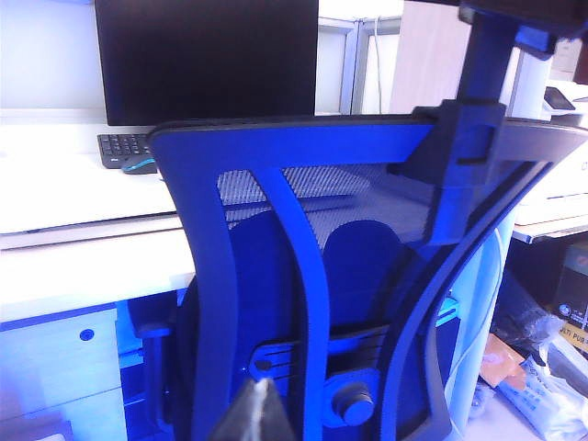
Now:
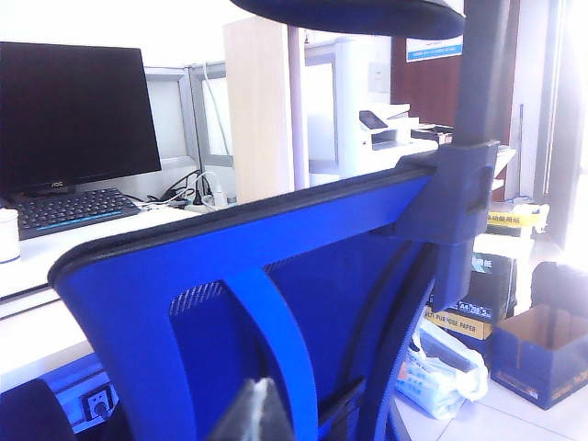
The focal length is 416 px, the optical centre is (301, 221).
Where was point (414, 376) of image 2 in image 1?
[532, 390]
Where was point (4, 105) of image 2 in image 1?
[193, 39]
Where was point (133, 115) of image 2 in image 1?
[300, 64]
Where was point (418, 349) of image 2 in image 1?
[543, 364]
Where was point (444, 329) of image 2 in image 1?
[579, 351]
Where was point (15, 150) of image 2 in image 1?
[195, 83]
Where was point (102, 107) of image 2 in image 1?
[274, 52]
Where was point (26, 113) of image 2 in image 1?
[209, 50]
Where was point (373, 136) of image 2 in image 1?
[554, 117]
